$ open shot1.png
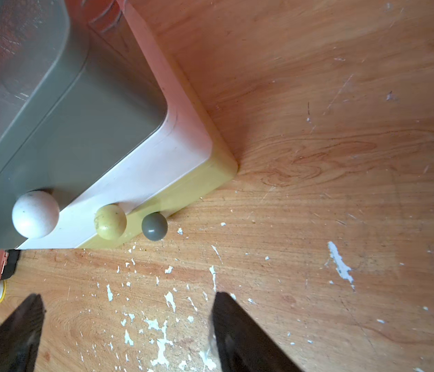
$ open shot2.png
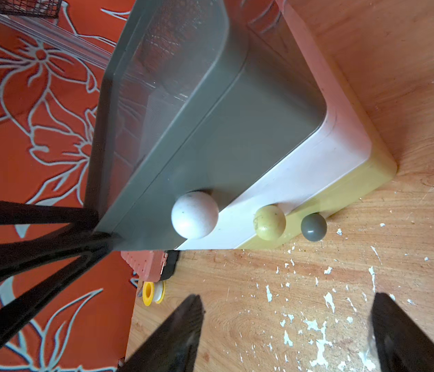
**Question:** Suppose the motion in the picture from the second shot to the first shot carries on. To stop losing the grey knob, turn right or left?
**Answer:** Left

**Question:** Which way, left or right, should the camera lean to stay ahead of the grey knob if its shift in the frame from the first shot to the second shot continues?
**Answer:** Right

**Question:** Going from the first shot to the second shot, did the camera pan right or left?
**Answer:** Left

